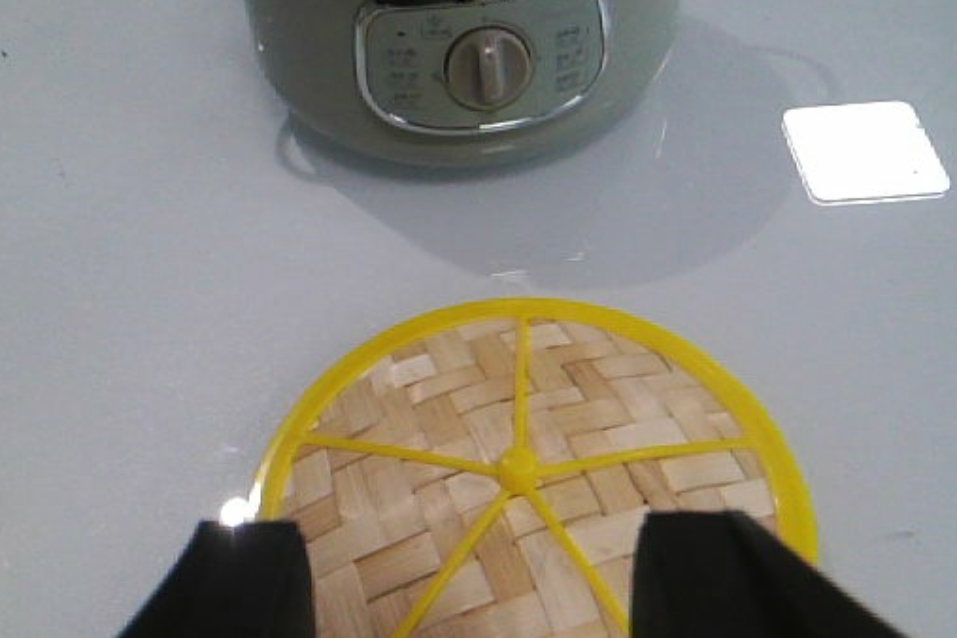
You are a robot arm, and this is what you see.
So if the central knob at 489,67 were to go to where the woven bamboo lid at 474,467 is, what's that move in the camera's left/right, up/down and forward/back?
left 0.9 cm, down 17.6 cm and back 7.1 cm
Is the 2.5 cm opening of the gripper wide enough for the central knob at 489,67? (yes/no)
no
